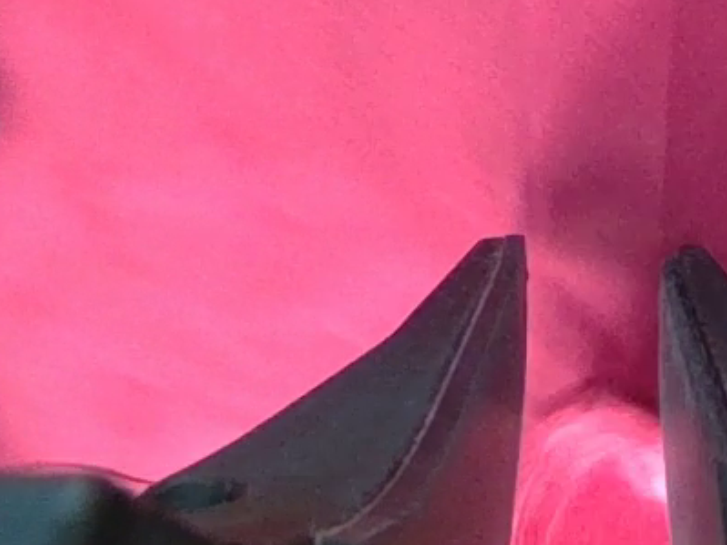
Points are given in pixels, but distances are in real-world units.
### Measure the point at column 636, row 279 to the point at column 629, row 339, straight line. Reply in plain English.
1.3 cm

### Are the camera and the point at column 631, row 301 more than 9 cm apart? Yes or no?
yes

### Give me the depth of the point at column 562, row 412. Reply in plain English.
Close to 18.0 cm.

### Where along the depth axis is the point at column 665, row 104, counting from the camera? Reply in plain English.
I'd estimate 12.8 cm.

